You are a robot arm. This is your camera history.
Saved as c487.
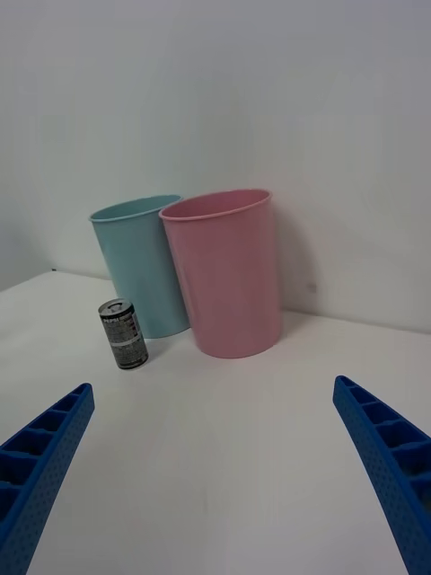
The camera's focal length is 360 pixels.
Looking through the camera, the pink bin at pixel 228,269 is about 18.5 inches away.
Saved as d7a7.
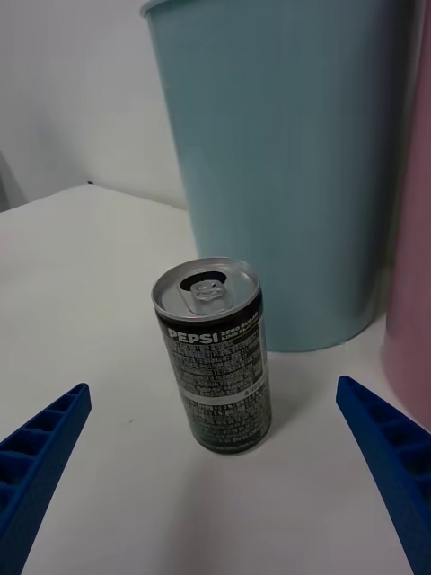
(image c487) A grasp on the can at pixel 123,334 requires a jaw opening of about 2.0 inches.
